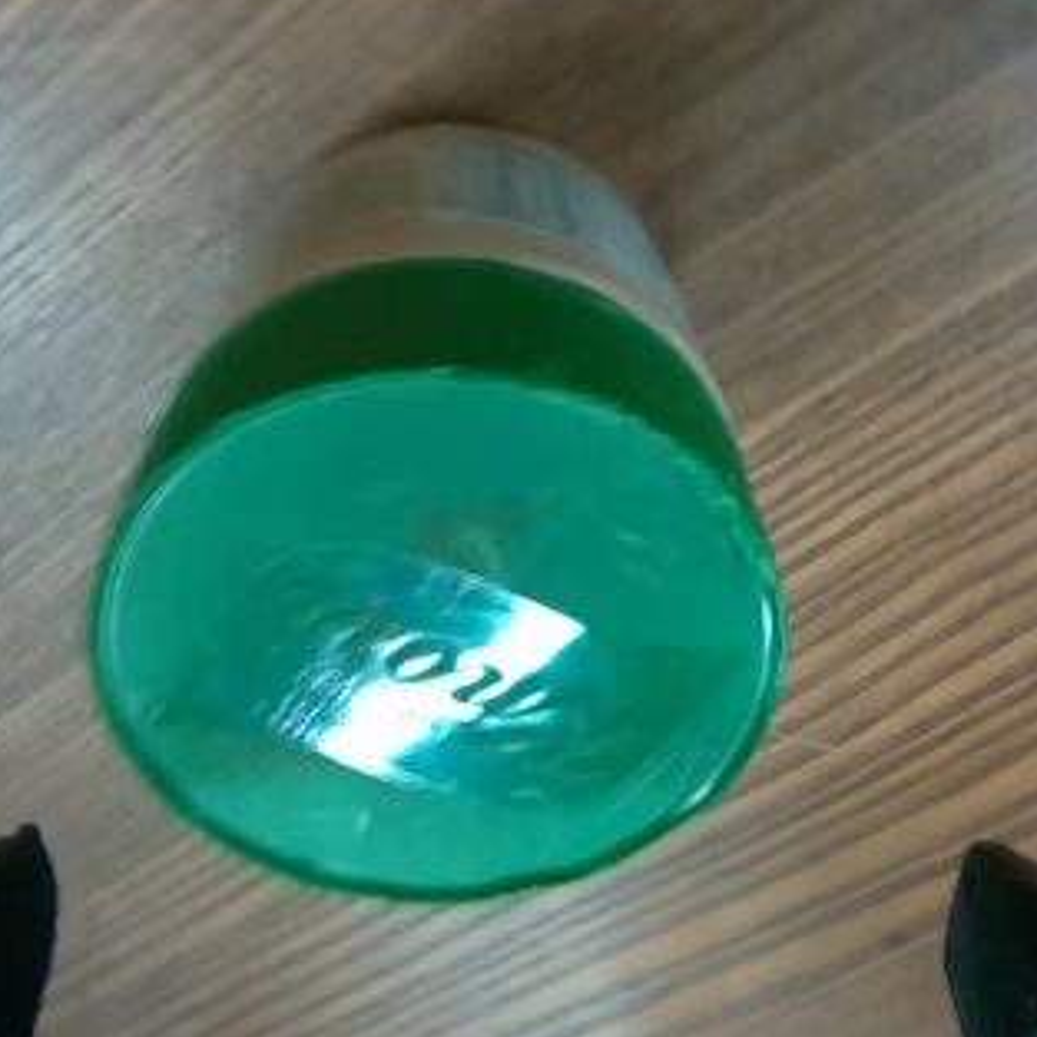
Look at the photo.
[request] Measured side to side, is the green lid larger than 10 cm?
[reply] no
